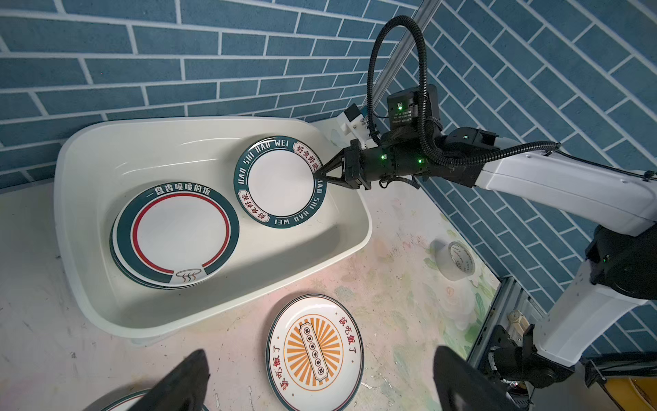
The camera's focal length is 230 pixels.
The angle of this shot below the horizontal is 47°.
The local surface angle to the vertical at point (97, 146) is 18°.
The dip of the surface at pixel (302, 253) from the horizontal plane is 1°.
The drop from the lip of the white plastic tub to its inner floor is 89 mm.
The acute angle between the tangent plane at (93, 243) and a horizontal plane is 83°.
